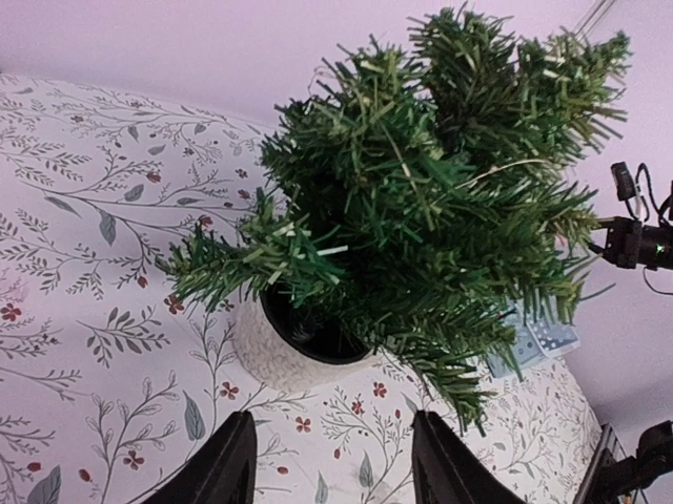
range to the pot seen at (274,352) (m) ... 0.22
3D distance between the point at (446,48) and the pot seen at (274,352) (m) ... 0.21
depth to the point at (119,293) (m) ... 0.23
closest to lens, the point at (109,208) or the point at (135,151) ... point at (109,208)
3D distance between the point at (310,155) and the point at (541,28) (m) ... 0.81
depth reading for the point at (541,28) (m) ... 0.61
the point at (446,48) depth value (m) ... 0.16
